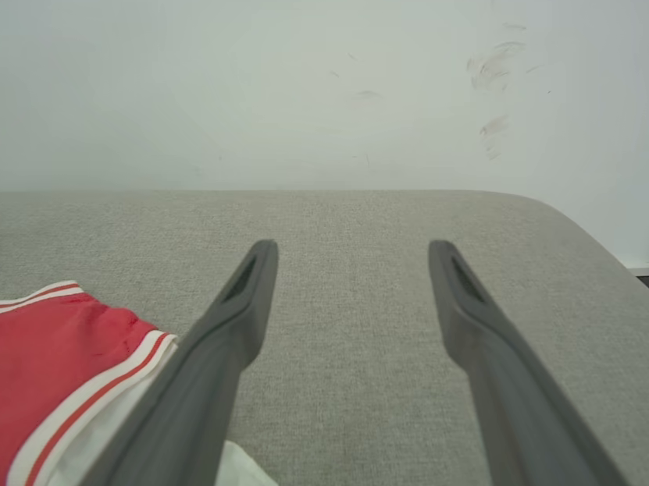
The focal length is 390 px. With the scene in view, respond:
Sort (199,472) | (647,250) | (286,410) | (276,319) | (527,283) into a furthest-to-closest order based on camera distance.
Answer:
(647,250), (527,283), (276,319), (286,410), (199,472)

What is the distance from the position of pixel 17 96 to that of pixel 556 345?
72.8 centimetres

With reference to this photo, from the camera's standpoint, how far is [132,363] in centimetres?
21.1

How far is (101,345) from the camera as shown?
0.219 metres

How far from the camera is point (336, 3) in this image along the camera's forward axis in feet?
1.626

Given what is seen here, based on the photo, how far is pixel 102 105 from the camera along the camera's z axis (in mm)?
562

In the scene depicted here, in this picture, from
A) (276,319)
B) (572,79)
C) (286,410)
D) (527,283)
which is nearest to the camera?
(286,410)

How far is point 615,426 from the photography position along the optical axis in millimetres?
196

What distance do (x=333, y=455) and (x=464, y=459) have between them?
6.5cm

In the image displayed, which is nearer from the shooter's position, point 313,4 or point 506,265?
point 506,265

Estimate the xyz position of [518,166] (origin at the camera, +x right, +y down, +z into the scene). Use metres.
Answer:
(0.336, -0.133, 0.630)

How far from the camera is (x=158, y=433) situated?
0.063m

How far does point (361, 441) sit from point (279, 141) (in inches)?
19.27

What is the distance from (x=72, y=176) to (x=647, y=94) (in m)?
0.946

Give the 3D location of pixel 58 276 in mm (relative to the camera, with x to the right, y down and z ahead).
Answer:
(-196, 25, 291)

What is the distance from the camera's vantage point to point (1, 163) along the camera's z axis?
23.83 inches

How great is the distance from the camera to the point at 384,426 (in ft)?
0.650

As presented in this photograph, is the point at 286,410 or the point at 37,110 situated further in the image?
the point at 37,110

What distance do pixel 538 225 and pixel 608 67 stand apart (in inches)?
14.88

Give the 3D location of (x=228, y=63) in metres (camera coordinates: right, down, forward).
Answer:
(-0.135, -0.255, 0.535)

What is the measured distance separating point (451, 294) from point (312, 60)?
52.7 cm

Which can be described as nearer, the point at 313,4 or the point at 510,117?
the point at 313,4

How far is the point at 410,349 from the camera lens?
23.8 centimetres
